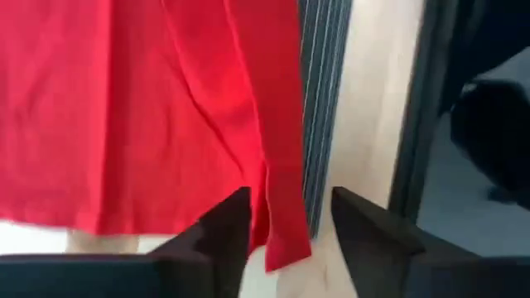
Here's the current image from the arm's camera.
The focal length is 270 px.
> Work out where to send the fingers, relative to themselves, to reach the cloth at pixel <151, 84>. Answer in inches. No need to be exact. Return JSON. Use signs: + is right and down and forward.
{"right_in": -3, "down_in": -2, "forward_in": 3}
